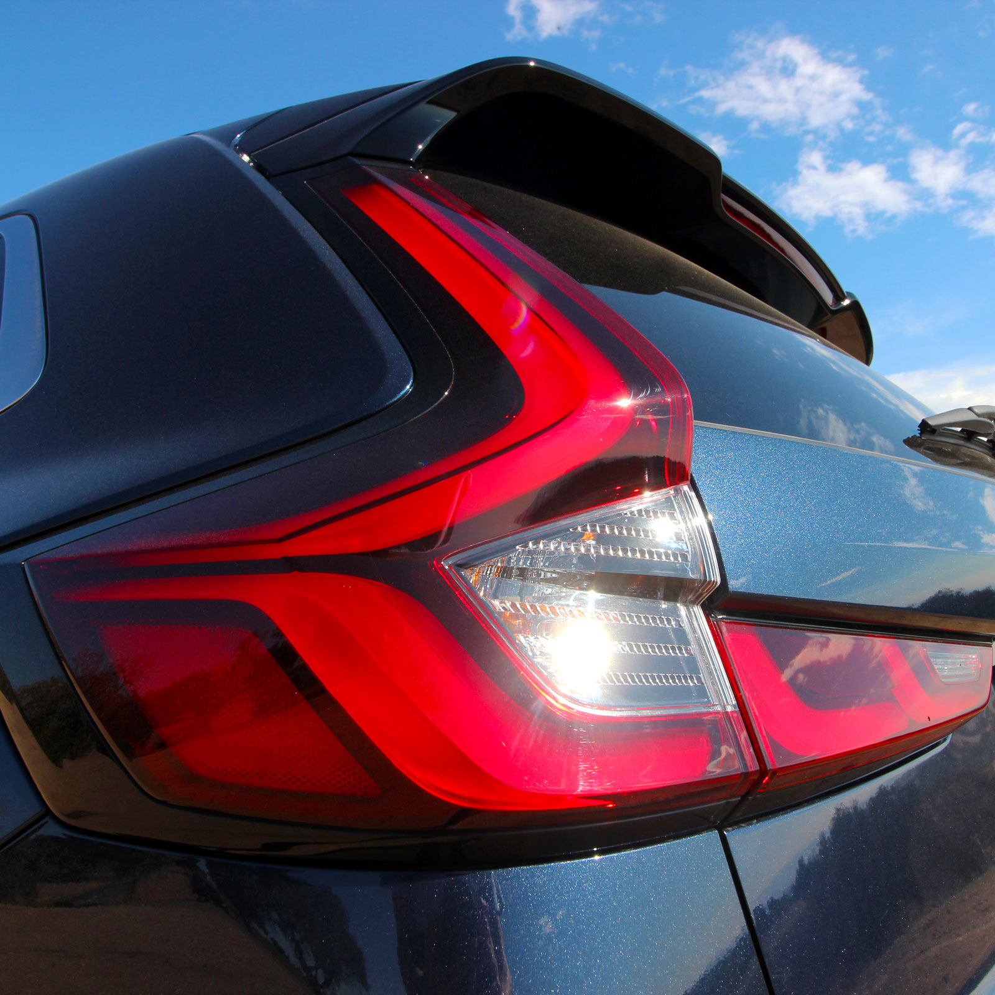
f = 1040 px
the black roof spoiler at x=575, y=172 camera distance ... 104.4 centimeters.
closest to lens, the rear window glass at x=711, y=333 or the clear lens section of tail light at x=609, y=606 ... The clear lens section of tail light.
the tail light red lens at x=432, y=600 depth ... 58.2 centimeters.
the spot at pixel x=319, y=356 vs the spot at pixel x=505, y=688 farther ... The spot at pixel x=319, y=356.
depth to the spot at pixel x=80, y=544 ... 65.5 centimeters.
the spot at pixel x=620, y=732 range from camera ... 58.9 centimeters.
